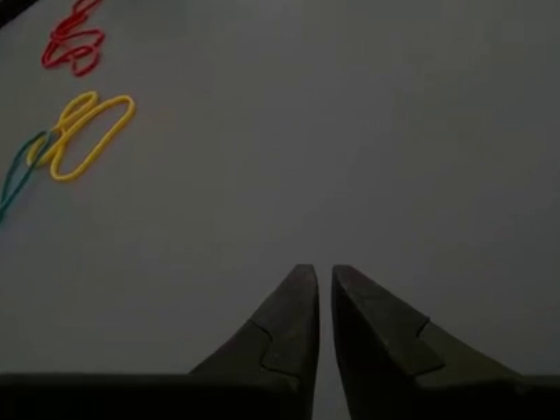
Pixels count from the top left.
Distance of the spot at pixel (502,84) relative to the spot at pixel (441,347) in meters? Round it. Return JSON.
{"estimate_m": 0.14}
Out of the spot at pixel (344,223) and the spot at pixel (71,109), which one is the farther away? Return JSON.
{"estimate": "spot at pixel (71,109)"}
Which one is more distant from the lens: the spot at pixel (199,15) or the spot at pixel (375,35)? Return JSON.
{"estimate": "spot at pixel (199,15)"}
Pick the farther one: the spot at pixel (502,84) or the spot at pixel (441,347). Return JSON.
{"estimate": "spot at pixel (502,84)"}
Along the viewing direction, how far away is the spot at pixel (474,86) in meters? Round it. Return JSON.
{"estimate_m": 0.18}
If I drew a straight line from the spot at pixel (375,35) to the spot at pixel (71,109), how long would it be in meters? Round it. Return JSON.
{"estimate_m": 0.22}
